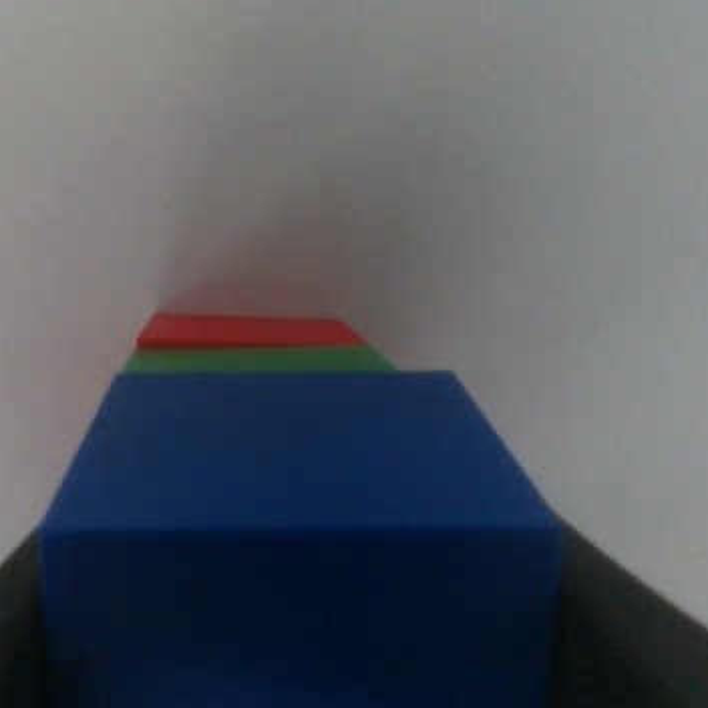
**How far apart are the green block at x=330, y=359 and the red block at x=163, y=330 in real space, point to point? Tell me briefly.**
Around 4.5 cm, point to point.

